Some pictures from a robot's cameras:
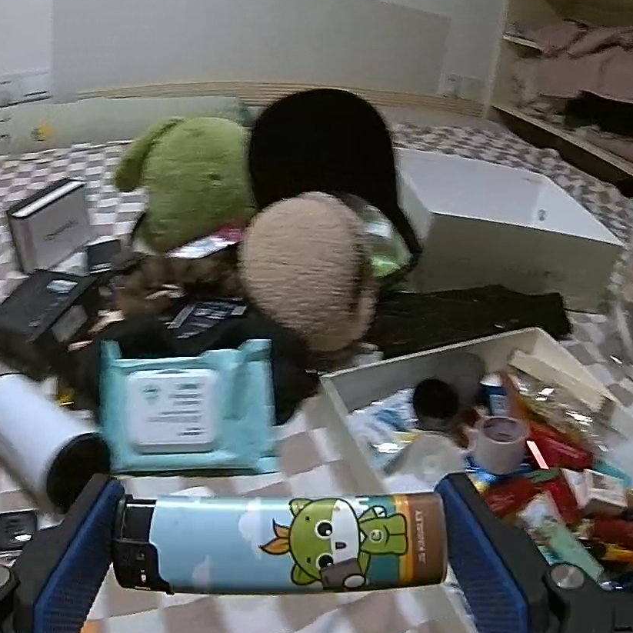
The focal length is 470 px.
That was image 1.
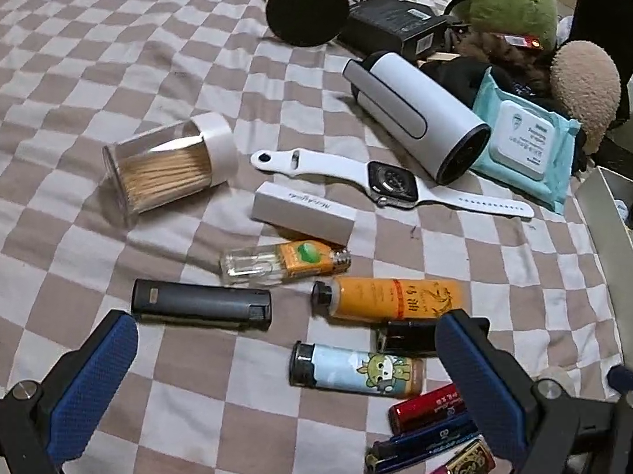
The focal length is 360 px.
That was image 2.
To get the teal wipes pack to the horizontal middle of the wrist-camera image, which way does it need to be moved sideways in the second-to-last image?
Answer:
Right
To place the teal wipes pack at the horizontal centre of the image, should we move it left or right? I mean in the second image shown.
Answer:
Left
